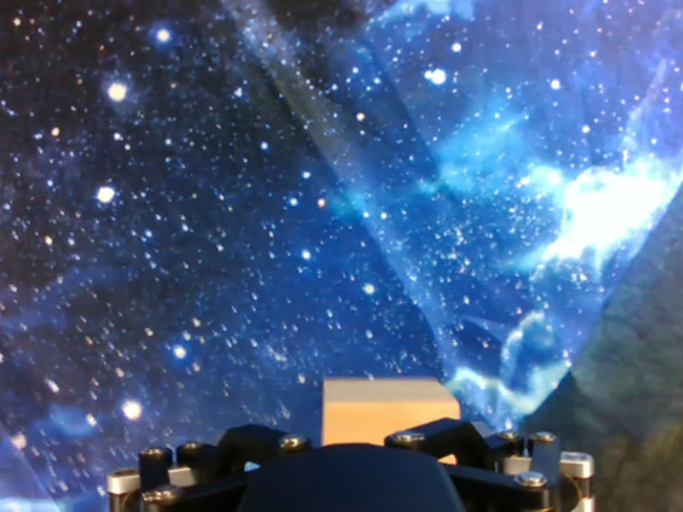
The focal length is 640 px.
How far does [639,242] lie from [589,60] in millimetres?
101

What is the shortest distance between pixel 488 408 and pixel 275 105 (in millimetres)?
195

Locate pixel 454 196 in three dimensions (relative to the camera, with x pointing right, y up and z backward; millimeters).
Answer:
(60, 31, -340)

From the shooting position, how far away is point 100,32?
0.33 metres

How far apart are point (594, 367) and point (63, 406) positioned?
0.910ft

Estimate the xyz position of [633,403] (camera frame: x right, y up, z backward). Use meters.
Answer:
(0.157, -0.079, -0.343)

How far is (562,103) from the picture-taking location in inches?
13.50

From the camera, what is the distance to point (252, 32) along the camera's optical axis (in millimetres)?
336

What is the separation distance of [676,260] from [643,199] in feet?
0.12

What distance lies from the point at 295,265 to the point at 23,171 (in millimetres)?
145

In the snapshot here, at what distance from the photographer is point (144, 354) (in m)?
0.33

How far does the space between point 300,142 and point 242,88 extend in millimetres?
41

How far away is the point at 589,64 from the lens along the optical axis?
34.4cm

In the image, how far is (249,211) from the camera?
1.100ft

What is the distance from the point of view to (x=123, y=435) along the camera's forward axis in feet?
1.08

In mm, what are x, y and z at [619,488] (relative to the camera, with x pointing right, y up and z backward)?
(149, -125, -342)

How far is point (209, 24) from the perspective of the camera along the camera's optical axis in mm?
335

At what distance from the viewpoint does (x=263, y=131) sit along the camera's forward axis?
0.34 m
